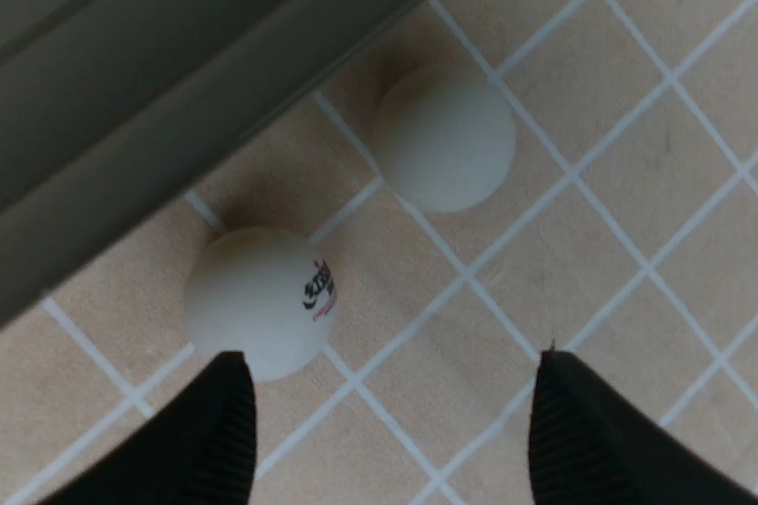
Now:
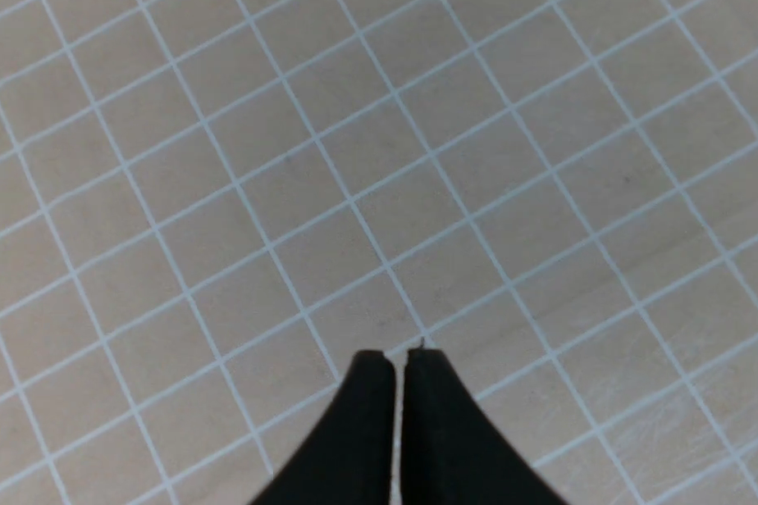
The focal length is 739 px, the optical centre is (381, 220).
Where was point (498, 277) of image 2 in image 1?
out of view
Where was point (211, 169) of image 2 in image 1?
out of view
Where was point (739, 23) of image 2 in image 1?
[466, 366]
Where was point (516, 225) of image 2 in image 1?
out of view
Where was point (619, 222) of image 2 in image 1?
out of view
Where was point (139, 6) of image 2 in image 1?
out of view
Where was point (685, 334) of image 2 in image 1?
out of view
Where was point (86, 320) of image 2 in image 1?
out of view
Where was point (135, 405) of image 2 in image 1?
out of view
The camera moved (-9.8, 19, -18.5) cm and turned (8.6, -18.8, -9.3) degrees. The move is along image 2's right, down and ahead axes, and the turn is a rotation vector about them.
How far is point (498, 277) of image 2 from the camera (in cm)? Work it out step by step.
Match in image 1: out of view, so can't triangulate
Depth: about 37.1 cm
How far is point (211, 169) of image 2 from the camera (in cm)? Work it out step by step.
Match in image 1: out of view, so can't triangulate
Depth: about 39.5 cm
